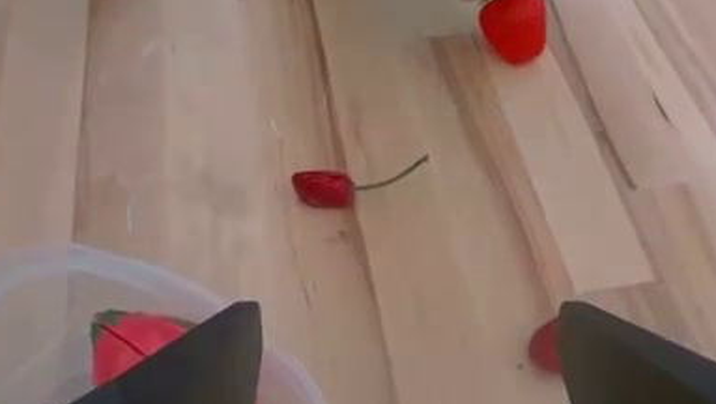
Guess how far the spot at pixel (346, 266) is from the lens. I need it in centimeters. Seen from the camera, the spot at pixel (346, 266) lies at a depth of 28.4 centimeters.
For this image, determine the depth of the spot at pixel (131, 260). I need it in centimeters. The spot at pixel (131, 260) appears at a camera distance of 28.3 centimeters.
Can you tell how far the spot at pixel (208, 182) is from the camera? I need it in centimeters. Looking through the camera, the spot at pixel (208, 182) is about 30.7 centimeters away.
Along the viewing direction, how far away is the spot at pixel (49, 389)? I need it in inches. The camera sees the spot at pixel (49, 389) at a depth of 9.8 inches.
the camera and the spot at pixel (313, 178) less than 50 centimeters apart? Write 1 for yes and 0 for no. 1
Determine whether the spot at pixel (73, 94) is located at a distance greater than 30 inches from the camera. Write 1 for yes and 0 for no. 0
